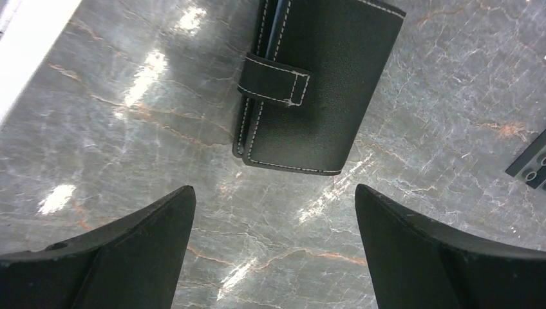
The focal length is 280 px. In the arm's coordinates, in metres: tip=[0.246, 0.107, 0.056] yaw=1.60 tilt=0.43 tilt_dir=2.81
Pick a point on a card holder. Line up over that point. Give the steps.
Card holder: pixel (315, 60)
Going straight down, the gripper lands at: (267, 165)
Gap right in the picture ~ 0.027 m
Gap up in the picture ~ 0.062 m
Picture right, in the arm's axes = (cos(yaw), sin(yaw)) = (cos(1.60), sin(1.60)) = (-0.029, 1.000)
Picture up, in the arm's axes = (-sin(yaw), cos(yaw)) = (-1.000, -0.029)
Move = gap right * picture right + gap up * picture up = 0.027 * (-0.029, 1.000) + 0.062 * (-1.000, -0.029) = (-0.063, 0.025) m
Target = tip + move = (0.246, 0.107) + (-0.063, 0.025) = (0.183, 0.132) m
Distance to move = sqrt((-0.063)**2 + 0.025**2) = 0.068 m
Lined up before the move (within 0.02 m)? 0.068 >= 0.02, so no
